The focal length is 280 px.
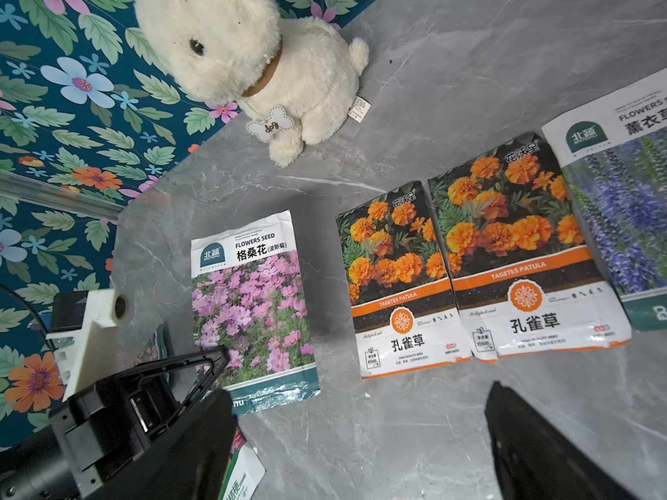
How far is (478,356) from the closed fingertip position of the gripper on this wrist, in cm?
18.2

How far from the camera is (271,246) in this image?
0.287 m

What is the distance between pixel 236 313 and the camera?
0.914 ft

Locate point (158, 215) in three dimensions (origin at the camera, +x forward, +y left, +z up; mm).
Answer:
(660, 394, 75)

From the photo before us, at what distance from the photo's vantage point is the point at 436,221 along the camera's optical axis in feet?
0.924

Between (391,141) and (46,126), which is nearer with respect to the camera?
(391,141)

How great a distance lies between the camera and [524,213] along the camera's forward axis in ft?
0.763

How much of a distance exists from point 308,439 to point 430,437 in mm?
140

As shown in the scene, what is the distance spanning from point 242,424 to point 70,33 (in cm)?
56.7

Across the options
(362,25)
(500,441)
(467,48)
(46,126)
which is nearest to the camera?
(500,441)

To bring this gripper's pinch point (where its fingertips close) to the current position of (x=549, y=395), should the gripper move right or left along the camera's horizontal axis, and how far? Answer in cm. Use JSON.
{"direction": "right", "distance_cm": 15.6}

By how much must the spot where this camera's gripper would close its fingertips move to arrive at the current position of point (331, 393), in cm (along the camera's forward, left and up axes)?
(21.5, 0.8, -9.8)

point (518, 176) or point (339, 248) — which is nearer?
point (518, 176)

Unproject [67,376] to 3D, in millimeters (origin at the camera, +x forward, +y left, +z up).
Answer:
(244, 215, -95)

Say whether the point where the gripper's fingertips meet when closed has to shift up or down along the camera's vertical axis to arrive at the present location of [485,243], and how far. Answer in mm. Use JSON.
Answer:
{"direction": "up", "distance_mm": 54}

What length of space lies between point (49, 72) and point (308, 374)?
23.74 inches

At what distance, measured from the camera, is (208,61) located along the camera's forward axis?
264mm

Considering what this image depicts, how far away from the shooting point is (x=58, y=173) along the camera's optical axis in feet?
2.176

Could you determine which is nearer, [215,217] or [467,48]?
[467,48]

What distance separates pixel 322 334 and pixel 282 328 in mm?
81

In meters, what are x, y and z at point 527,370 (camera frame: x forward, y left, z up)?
(0.214, -0.154, -0.089)

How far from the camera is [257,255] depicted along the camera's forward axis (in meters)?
0.288

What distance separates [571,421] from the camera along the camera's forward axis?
19.2 centimetres

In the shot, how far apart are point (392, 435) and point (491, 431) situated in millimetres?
202

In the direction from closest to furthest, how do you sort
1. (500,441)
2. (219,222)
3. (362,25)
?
(500,441) < (362,25) < (219,222)

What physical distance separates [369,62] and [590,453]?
1.426 feet

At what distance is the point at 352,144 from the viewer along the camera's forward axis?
14.30 inches
